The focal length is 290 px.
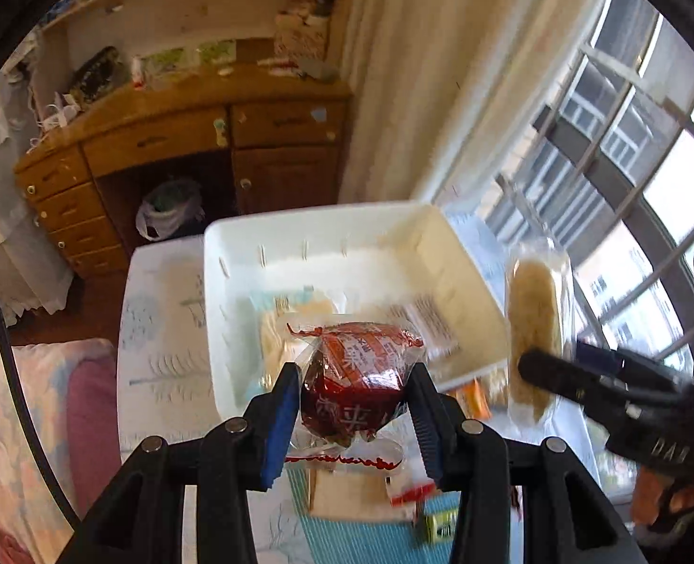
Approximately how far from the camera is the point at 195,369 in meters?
0.300

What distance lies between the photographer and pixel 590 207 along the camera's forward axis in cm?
38.7

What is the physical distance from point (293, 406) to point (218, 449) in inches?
1.51

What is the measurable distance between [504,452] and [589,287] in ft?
1.758

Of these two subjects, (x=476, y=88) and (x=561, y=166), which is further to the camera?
(x=561, y=166)

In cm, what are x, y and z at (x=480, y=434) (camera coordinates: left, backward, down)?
(-3.9, -6.9, 4.3)

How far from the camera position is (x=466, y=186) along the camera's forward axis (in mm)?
457

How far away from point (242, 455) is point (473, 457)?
0.064 meters

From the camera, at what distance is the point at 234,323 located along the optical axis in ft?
1.117

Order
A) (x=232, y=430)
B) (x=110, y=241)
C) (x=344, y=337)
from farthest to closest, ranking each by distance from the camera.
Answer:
(x=110, y=241), (x=344, y=337), (x=232, y=430)

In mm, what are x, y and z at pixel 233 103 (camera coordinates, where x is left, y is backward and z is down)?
(302, -635, -483)

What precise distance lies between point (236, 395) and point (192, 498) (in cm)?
13.5

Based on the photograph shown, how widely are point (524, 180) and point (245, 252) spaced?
0.582 metres

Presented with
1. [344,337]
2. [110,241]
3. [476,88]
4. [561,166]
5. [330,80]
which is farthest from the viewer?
[110,241]

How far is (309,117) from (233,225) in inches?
22.70

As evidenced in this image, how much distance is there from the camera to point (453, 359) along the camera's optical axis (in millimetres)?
326

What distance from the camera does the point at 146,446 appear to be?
0.061 m

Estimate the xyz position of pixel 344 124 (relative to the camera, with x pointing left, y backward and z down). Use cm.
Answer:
(0.9, -78.4, -47.0)

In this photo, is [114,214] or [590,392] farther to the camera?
[114,214]

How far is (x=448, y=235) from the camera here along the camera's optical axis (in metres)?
0.383

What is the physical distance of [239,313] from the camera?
0.349 meters

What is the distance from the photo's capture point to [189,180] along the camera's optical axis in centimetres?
111.0

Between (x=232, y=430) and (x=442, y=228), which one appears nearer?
(x=232, y=430)
